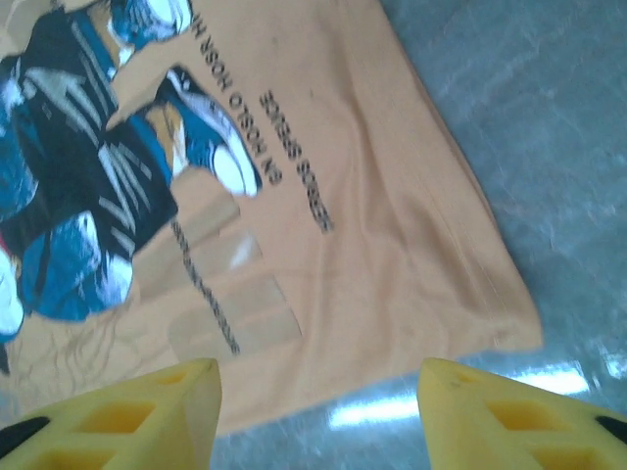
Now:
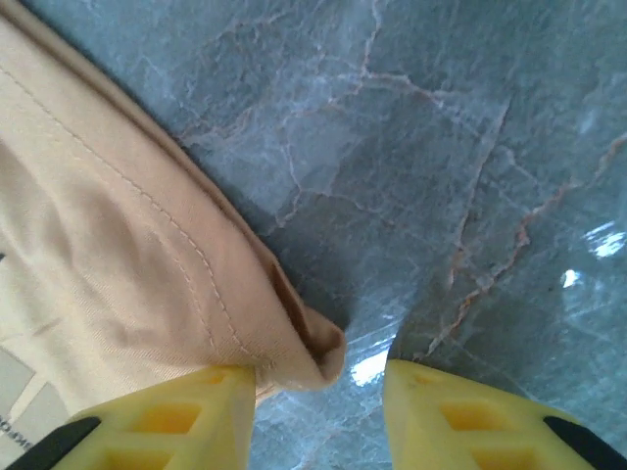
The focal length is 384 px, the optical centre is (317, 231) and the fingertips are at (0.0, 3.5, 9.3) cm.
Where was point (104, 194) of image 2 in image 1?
[428, 215]
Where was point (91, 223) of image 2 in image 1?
[417, 227]
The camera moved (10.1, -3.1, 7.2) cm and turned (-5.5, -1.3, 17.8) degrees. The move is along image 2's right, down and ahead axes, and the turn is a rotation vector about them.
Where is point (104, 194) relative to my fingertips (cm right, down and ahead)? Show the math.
Match in image 1: (428, 215)
Lens distortion: small
With the camera's turn undone = (428, 215) rotated by (5.5, 1.3, -17.8) degrees = (423, 143)
Disparity in x = 423 - 104 = 319 px
Pixels from centre = 423 - 317 = 106 px
Depth = (focal length · move right - pixels from centre · move ahead) / disparity = (384 · 10.1 - 106 · 7.2) / 319 = (3878.4 - 763.2) / 319 = 3115.2 / 319 = 9.8 cm
Right of the camera = (x - centre x) · depth / focal length = (104 - 317) · 9.8 / 384 = -5.4 cm
Down from the camera = (y - centre y) · depth / focal length = (194 - 231) · 9.8 / 384 = -0.9 cm
From the fingertips = (right, down, depth) - fingertips = (-5.4, -0.9, 9.8) - (0.0, 3.5, 9.3) = (-5.4, -4.4, 0.5) cm
Would closing now pinch that exact spot? no
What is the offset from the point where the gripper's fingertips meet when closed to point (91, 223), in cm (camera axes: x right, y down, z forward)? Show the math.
Match in image 1: (417, 227)
Lens distortion: small
With the camera's turn undone = (417, 227) rotated by (5.5, 1.3, -17.8) degrees = (415, 158)
Disparity in x = 415 - 91 = 324 px
Pixels from centre = 415 - 317 = 98 px
Depth = (focal length · move right - pixels from centre · move ahead) / disparity = (384 · 10.1 - 98 · 7.2) / 324 = (3878.4 - 705.6) / 324 = 3172.8 / 324 = 9.8 cm
Right of the camera = (x - centre x) · depth / focal length = (91 - 317) · 9.8 / 384 = -5.8 cm
Down from the camera = (y - centre y) · depth / focal length = (223 - 231) · 9.8 / 384 = -0.2 cm
From the fingertips = (right, down, depth) - fingertips = (-5.8, -0.2, 9.8) - (0.0, 3.5, 9.3) = (-5.8, -3.7, 0.5) cm
Would closing now pinch that exact spot? no
